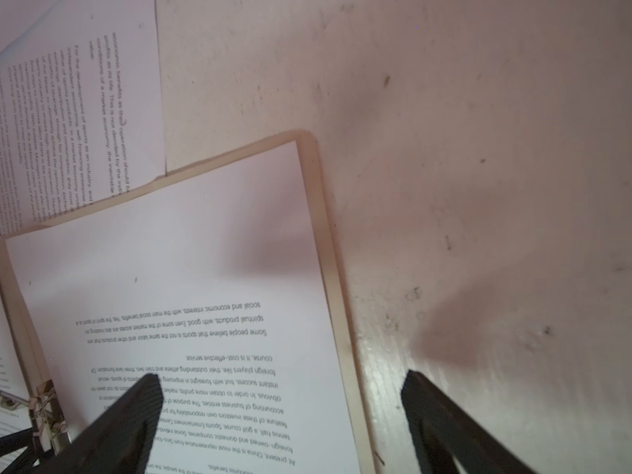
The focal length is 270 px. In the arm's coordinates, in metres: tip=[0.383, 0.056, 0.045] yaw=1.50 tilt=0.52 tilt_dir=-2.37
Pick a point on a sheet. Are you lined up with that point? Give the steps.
Sheet: pixel (60, 109)
Where the gripper would land: (304, 343)
Offset right in the image ≈ -0.157 m
Offset up in the image ≈ 0.113 m
Image right, in the arm's axes = (cos(yaw), sin(yaw)) = (cos(1.50), sin(1.50)) = (0.071, 0.997)
Image up, in the arm's axes = (-sin(yaw), cos(yaw)) = (-0.997, 0.071)
Move = offset right × image right + offset up × image up = -0.157 × (0.071, 0.997) + 0.113 × (-0.997, 0.071) = (-0.124, -0.149) m
Goal = tip + move = (0.383, 0.056) + (-0.124, -0.149) = (0.259, -0.093) m
Distance to move = √((-0.124)² + (-0.149)²) = 0.194 m
Lined up (within 0.02 m)? 0.194 ≥ 0.02, so no
